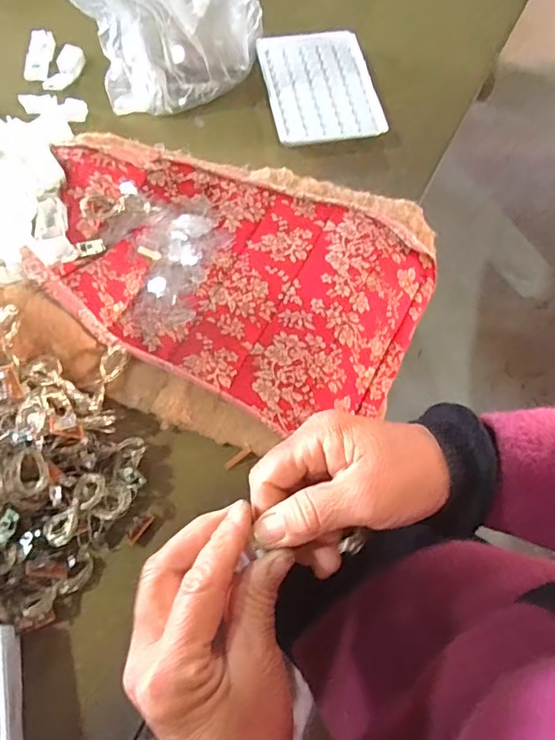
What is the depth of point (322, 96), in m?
0.472
